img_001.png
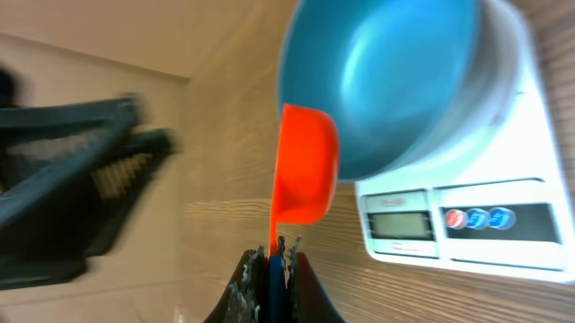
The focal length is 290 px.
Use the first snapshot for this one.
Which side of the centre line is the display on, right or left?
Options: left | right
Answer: right
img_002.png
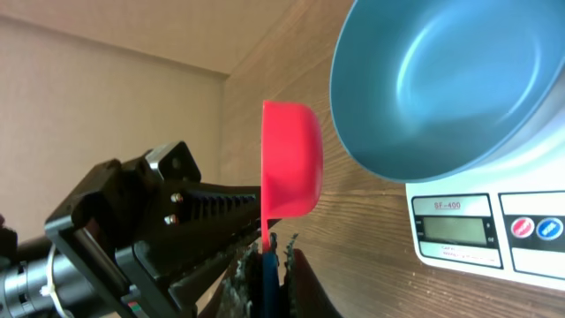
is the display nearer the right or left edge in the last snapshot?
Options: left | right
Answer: right
